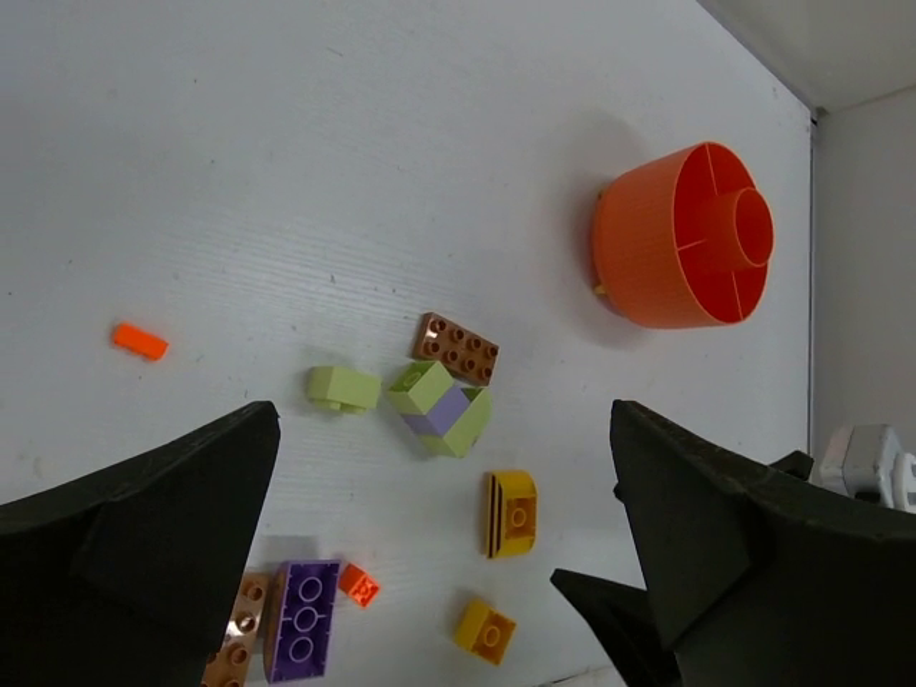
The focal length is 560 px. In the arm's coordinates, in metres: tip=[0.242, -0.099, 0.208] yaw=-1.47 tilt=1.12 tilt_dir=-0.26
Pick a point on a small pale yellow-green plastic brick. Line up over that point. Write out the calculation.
Small pale yellow-green plastic brick: at (341, 390)
Where the gripper would land: (240, 412)
Gap right in the image ≈ 0.046 m
Gap up in the image ≈ 0.012 m
Image right, in the arm's axes = (cos(yaw), sin(yaw)) = (cos(-1.47), sin(-1.47)) = (0.101, -0.995)
Image up, in the arm's axes = (-sin(yaw), cos(yaw)) = (0.995, 0.101)
Move = gap right * image right + gap up * image up = 0.046 * (0.101, -0.995) + 0.012 * (0.995, 0.101) = (0.017, -0.045) m
Goal = tip + move = (0.242, -0.099) + (0.017, -0.045) = (0.259, -0.144) m
Length of the move = sqrt(0.017^2 + (-0.045)^2) = 0.048 m
Lined up to begin with (within 0.02 m)? 0.048 >= 0.02, so no
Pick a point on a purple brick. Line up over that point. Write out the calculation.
Purple brick: at (307, 583)
Where the gripper would land: (240, 412)
Gap right in the image ≈ 0.037 m
Gap up in the image ≈ -0.096 m
Image right, in the arm's axes = (cos(yaw), sin(yaw)) = (cos(-1.47), sin(-1.47)) = (0.101, -0.995)
Image up, in the arm's axes = (-sin(yaw), cos(yaw)) = (0.995, 0.101)
Move = gap right * image right + gap up * image up = 0.037 * (0.101, -0.995) + (-0.096) * (0.995, 0.101) = (-0.092, -0.047) m
Goal = tip + move = (0.242, -0.099) + (-0.092, -0.047) = (0.150, -0.146) m
Length of the move = sqrt((-0.092)^2 + (-0.047)^2) = 0.103 m
Lined up to begin with (within 0.02 m)? 0.103 >= 0.02, so no
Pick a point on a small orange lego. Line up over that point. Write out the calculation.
Small orange lego: at (358, 586)
Where the gripper would land: (240, 412)
Gap right in the image ≈ 0.067 m
Gap up in the image ≈ -0.102 m
Image right, in the arm's axes = (cos(yaw), sin(yaw)) = (cos(-1.47), sin(-1.47)) = (0.101, -0.995)
Image up, in the arm's axes = (-sin(yaw), cos(yaw)) = (0.995, 0.101)
Move = gap right * image right + gap up * image up = 0.067 * (0.101, -0.995) + (-0.102) * (0.995, 0.101) = (-0.095, -0.077) m
Goal = tip + move = (0.242, -0.099) + (-0.095, -0.077) = (0.147, -0.176) m
Length of the move = sqrt((-0.095)^2 + (-0.077)^2) = 0.122 m
Lined up to begin with (within 0.02 m)? 0.122 >= 0.02, so no
